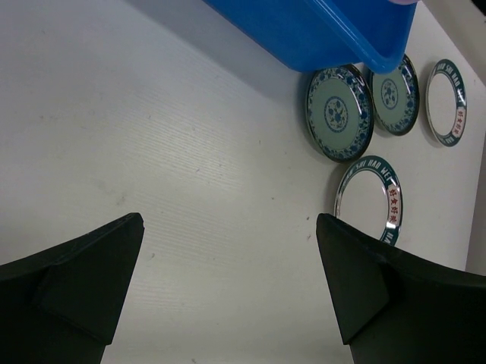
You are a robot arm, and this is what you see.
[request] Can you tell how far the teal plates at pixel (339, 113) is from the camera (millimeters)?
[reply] 439mm.
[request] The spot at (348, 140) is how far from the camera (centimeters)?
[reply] 44.8cm.
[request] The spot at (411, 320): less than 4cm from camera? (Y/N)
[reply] N.
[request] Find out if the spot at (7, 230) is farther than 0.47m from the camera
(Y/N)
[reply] N.
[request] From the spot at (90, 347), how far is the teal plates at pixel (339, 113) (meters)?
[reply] 0.424m.
